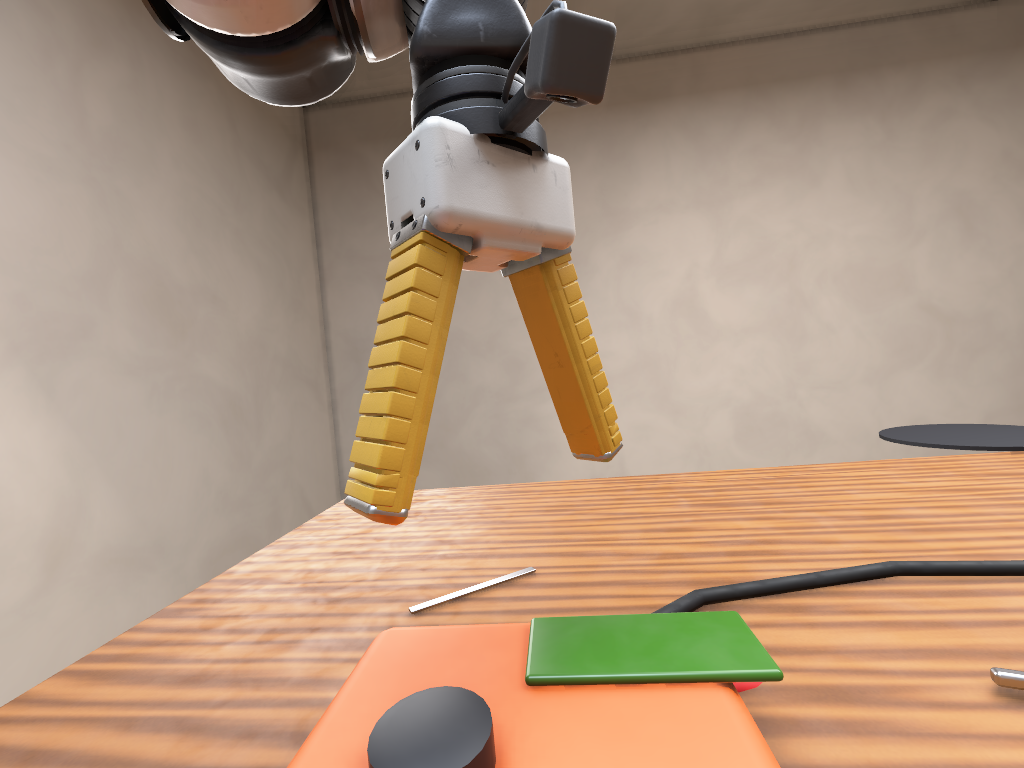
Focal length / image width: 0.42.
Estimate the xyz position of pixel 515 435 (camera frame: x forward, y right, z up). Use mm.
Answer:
(2704, 21, -308)

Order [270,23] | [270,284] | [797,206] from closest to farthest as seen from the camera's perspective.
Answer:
[270,23] < [270,284] < [797,206]

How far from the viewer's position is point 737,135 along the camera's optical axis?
99.73 inches

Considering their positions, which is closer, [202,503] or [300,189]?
[202,503]

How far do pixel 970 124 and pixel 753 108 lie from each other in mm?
1120

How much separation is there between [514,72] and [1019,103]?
3.72m

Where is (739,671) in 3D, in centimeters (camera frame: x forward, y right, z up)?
(22.7, 11.4, -14.4)

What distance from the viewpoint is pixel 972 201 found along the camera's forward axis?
7.964 feet

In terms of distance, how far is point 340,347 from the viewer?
9.165 ft

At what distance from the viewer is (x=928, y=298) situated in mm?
2462

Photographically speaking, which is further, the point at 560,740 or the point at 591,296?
the point at 591,296

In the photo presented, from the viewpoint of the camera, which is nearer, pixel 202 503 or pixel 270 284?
pixel 202 503

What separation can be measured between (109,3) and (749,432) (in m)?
3.31

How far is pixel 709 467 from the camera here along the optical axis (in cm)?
260.0

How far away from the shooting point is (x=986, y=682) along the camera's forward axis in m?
0.28

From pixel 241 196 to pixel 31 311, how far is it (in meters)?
1.14

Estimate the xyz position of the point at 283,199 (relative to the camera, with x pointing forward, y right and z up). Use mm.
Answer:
(2479, -1253, 1011)

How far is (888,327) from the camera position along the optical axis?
8.157ft

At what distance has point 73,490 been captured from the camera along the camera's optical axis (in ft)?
4.25

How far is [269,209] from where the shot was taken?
2344mm

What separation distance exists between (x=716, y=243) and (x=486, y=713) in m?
2.80

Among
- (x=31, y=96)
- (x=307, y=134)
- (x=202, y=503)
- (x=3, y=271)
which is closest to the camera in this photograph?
(x=3, y=271)

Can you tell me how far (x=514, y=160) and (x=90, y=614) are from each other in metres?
1.82
